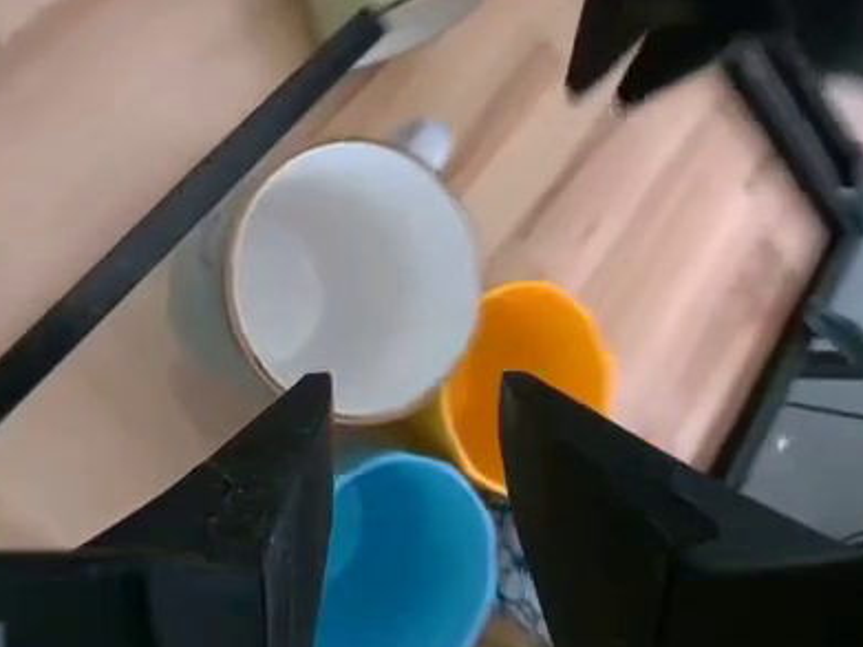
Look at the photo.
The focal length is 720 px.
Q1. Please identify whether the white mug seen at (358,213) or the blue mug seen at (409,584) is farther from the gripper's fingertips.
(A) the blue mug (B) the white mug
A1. (A)

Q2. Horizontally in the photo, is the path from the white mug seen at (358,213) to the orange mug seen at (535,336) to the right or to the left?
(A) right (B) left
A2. (A)

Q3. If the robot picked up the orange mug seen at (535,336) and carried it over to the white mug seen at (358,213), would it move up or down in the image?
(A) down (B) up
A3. (B)

